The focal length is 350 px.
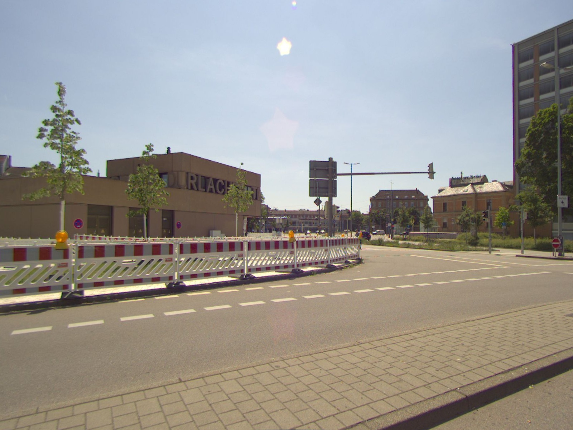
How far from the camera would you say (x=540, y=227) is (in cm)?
5472

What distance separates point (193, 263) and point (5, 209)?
666 inches

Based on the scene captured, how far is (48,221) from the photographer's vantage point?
21647 millimetres

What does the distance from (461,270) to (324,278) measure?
17.5ft

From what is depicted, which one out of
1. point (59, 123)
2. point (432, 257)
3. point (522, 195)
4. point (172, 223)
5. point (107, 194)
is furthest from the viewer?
point (522, 195)

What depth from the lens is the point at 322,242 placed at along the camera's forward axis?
13.4 m

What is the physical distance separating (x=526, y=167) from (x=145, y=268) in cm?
4512

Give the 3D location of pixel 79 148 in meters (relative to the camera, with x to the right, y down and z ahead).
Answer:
(-6.59, -2.04, 11.44)

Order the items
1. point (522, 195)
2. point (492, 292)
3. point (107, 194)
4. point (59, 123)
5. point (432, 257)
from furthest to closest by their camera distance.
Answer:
point (522, 195) → point (107, 194) → point (432, 257) → point (59, 123) → point (492, 292)

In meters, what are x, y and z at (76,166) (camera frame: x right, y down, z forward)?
(-6.68, -1.47, 11.41)

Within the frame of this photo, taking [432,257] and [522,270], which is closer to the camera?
[522,270]

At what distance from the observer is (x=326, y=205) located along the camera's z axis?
23744 millimetres

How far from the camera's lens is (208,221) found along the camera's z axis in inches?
1278

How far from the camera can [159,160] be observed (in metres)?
30.1

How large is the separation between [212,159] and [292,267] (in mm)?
23682

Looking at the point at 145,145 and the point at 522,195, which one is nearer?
the point at 145,145

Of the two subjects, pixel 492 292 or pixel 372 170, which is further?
pixel 372 170

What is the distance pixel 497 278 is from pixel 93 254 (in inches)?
412

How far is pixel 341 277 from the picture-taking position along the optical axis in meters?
10.3

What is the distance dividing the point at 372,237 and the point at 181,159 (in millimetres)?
25416

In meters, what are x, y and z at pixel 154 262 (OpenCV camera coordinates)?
(-6.01, 2.09, 16.16)

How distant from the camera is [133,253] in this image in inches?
328

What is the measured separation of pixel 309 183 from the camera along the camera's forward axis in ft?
78.2
